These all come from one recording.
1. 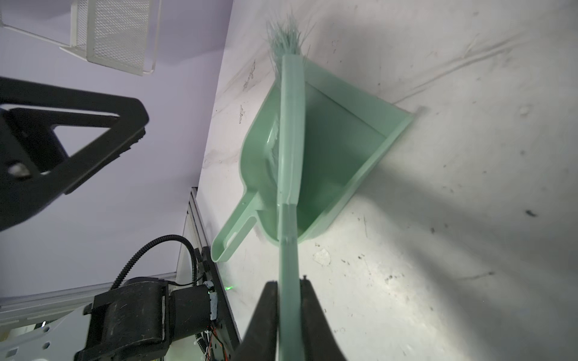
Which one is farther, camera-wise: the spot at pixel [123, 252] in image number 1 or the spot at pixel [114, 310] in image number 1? In terms of distance to the camera, between the spot at pixel [123, 252] in image number 1 and the spot at pixel [114, 310] in image number 1 the larger belongs to the spot at pixel [123, 252] in image number 1.
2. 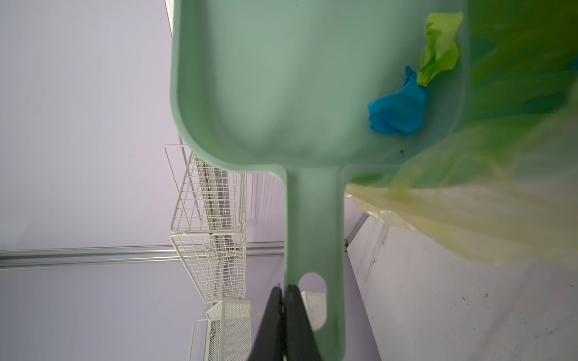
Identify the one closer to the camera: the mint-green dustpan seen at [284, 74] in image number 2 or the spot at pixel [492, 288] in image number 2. Looking at the mint-green dustpan seen at [284, 74] in image number 2 and the spot at pixel [492, 288] in image number 2, what sits nearer the lens is the mint-green dustpan seen at [284, 74] in image number 2.
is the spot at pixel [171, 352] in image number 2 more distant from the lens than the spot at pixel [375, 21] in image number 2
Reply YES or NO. YES.
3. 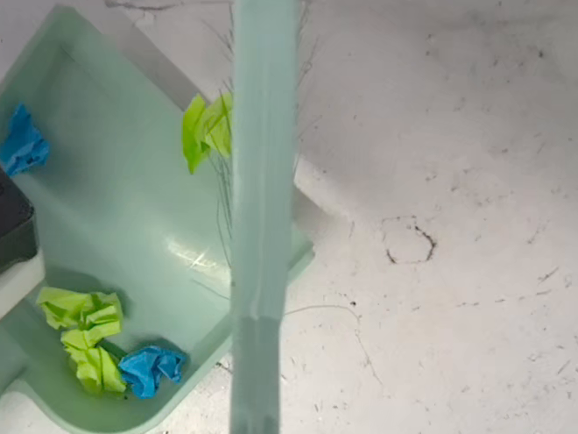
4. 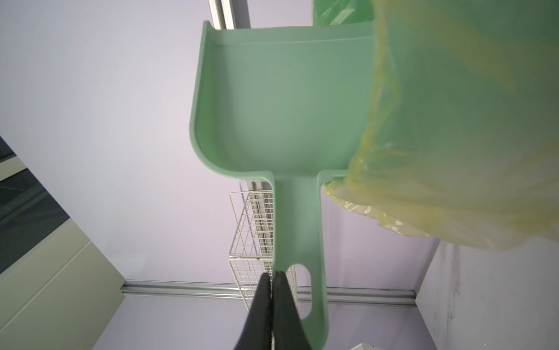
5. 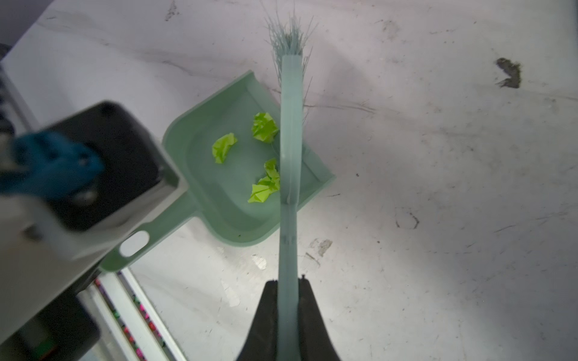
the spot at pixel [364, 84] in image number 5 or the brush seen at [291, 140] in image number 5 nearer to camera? Comparing the spot at pixel [364, 84] in image number 5 and the brush seen at [291, 140] in image number 5, the smaller distance from the camera belongs to the brush seen at [291, 140] in image number 5.
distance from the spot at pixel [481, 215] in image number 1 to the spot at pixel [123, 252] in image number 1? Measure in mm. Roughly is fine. The distance from the spot at pixel [481, 215] in image number 1 to the spot at pixel [123, 252] in image number 1 is 725 mm.
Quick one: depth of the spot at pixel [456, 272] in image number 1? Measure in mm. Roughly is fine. The spot at pixel [456, 272] in image number 1 sits 94 mm from the camera.
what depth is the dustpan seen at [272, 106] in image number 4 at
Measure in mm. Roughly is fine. The range from the camera to the dustpan seen at [272, 106] in image number 4 is 147 mm.
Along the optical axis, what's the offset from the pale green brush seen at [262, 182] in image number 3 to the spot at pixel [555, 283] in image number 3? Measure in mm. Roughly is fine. From the viewpoint, the spot at pixel [555, 283] in image number 3 is farther than the pale green brush seen at [262, 182] in image number 3 by approximately 166 mm.
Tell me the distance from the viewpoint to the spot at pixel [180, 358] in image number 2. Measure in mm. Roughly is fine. The spot at pixel [180, 358] in image number 2 is at a depth of 479 mm.
